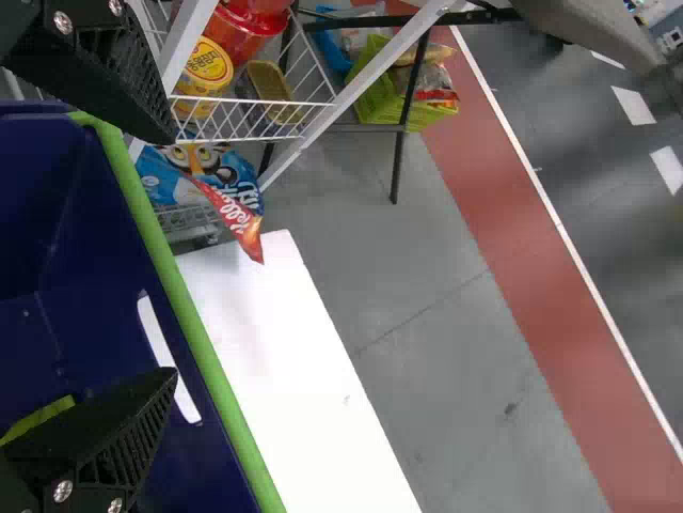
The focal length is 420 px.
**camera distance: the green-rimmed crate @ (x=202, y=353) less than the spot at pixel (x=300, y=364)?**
Yes

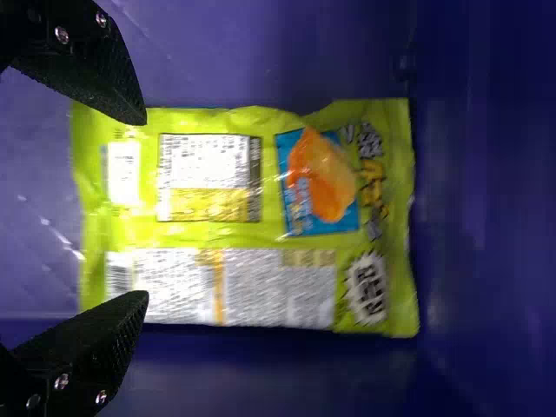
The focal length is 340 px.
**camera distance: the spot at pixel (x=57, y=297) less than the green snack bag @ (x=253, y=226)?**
No

